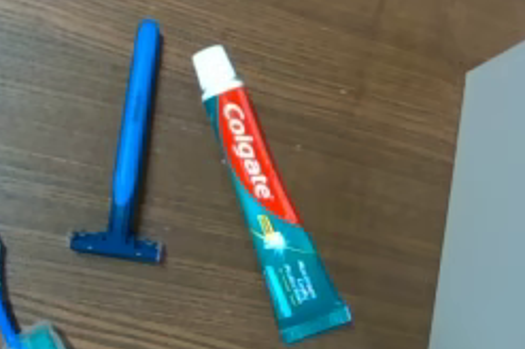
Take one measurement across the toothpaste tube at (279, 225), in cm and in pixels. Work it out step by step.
Physical span ~ 14.2 cm
Edges: (215, 47), (318, 331)
Span in pixels = sqrt((318 - 215)**2 + (331 - 47)**2) = 302 px
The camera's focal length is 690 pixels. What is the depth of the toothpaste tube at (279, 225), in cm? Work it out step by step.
Depth = focal length * physical span / span in pixels = 690 * 14.2 / 302 = 32.4 cm
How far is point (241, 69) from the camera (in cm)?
34.5
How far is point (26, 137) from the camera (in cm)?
32.2
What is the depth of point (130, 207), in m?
0.321
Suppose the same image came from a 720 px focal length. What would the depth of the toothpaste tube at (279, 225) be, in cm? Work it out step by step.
Depth = focal length * physical span / span in pixels = 720 * 14.2 / 302 = 33.9 cm
